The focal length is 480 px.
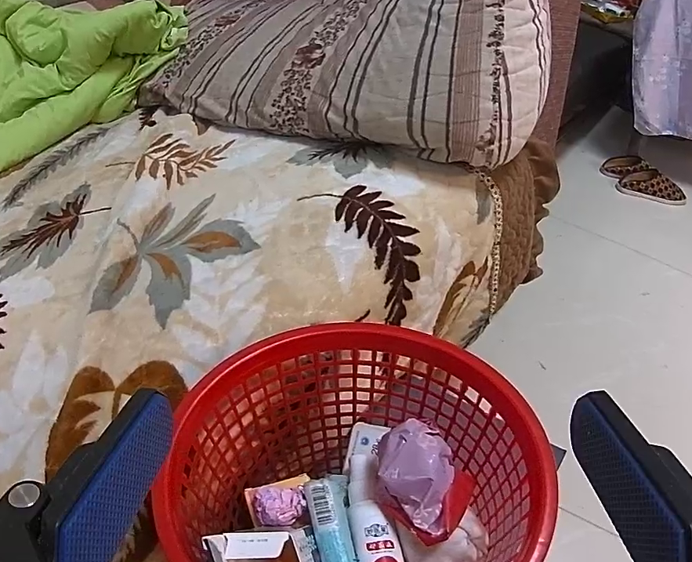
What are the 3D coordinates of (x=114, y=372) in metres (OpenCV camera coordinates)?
(-0.153, 0.062, 0.289)

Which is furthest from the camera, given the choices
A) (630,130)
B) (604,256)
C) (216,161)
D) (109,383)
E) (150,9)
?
(630,130)

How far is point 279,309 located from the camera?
0.348 metres

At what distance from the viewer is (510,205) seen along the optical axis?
0.538 meters

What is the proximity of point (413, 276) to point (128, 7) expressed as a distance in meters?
0.614

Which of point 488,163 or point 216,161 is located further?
point 216,161

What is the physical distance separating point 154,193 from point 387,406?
30.9 cm

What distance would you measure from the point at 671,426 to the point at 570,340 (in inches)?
11.04

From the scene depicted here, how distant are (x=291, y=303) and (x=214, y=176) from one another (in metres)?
0.225

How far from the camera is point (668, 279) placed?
103.2 cm

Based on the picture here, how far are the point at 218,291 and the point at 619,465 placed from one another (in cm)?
31.2

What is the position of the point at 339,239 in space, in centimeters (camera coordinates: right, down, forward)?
(-0.5, -3.5, 40.8)

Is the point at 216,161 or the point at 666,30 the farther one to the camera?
the point at 666,30

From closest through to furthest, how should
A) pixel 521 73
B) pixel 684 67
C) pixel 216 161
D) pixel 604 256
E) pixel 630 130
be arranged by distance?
1. pixel 521 73
2. pixel 216 161
3. pixel 604 256
4. pixel 684 67
5. pixel 630 130

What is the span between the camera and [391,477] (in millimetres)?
266

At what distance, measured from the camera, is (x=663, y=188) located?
1.361m

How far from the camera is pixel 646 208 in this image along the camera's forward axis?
4.266 feet

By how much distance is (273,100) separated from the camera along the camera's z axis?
574mm

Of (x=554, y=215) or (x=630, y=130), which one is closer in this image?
(x=554, y=215)

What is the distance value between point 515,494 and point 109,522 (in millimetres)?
234

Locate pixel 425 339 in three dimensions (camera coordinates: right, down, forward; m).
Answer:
(0.050, 0.037, 0.303)

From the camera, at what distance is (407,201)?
45.7 cm

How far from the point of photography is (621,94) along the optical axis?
164.4 centimetres
